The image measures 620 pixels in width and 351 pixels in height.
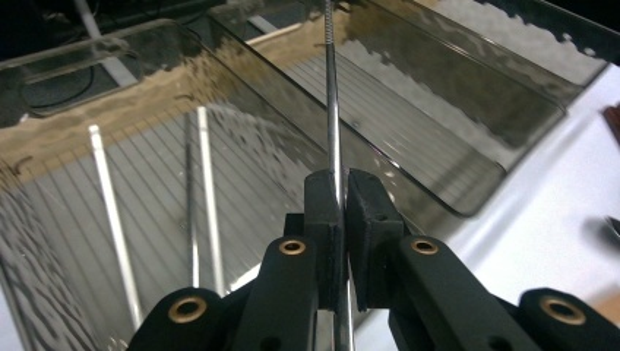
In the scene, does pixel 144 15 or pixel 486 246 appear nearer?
pixel 486 246

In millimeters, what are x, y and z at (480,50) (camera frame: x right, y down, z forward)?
(157, -116, 291)

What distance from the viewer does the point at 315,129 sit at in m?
0.23

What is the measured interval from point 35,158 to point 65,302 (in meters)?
0.14

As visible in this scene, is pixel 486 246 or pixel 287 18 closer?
pixel 486 246

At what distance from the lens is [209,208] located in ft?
0.78

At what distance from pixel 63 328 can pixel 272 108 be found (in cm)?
16.0

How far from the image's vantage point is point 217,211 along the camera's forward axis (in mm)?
238

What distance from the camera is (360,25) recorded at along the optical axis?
1.214ft

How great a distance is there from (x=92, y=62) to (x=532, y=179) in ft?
1.26

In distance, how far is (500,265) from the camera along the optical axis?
0.24m

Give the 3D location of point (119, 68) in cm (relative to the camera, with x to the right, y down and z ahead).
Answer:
(-15.3, -8.7, 25.3)

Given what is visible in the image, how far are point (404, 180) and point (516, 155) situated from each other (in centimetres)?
17.9

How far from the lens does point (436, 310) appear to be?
0.175 ft

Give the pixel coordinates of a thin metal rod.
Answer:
(332, 110)

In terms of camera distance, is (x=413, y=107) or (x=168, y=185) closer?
(x=168, y=185)

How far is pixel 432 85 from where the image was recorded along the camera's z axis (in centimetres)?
31.8

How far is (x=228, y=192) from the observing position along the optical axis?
249mm
